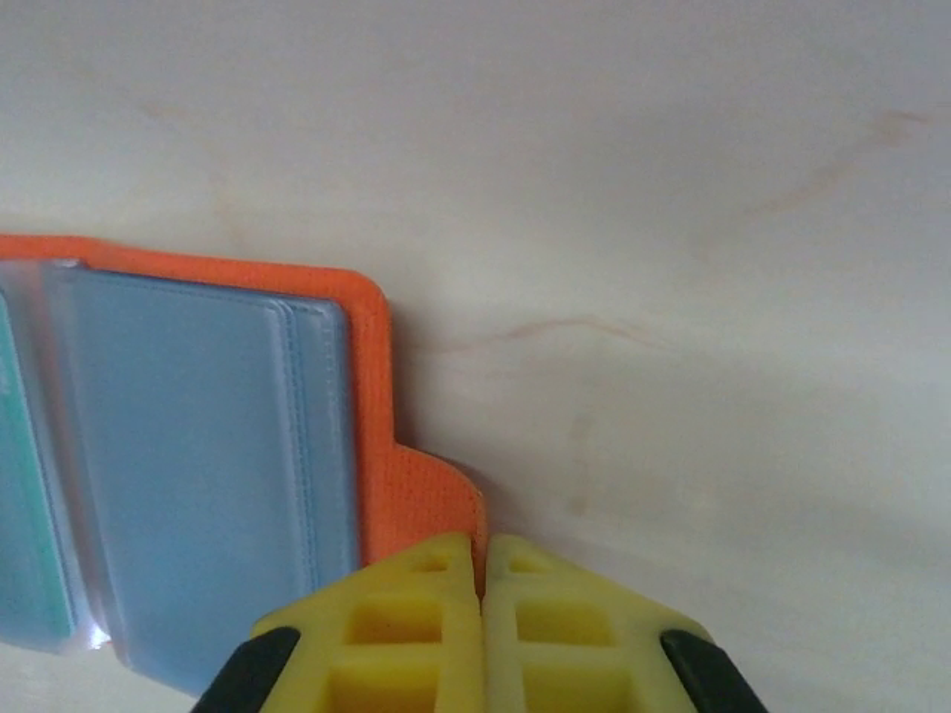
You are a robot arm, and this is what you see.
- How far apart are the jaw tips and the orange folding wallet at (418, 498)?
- ~16 millimetres
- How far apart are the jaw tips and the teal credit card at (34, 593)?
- ~111 millimetres
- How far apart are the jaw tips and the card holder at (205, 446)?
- ~56 millimetres
